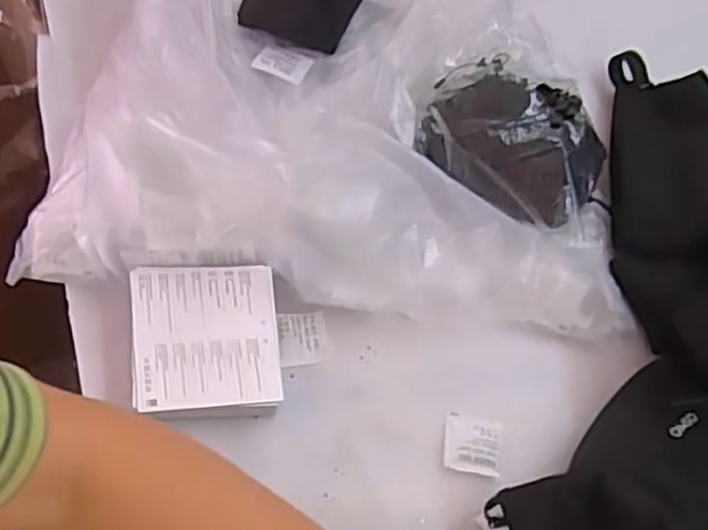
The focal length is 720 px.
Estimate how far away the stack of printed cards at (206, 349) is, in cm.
47.6
